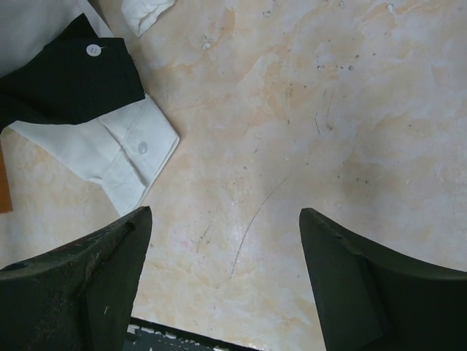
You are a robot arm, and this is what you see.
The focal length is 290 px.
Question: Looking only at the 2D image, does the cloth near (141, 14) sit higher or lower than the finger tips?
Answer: higher

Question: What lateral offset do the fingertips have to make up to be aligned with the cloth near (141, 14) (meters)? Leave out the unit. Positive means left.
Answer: +0.082

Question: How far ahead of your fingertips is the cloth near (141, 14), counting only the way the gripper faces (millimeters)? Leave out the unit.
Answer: 208

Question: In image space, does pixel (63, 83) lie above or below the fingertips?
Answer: above

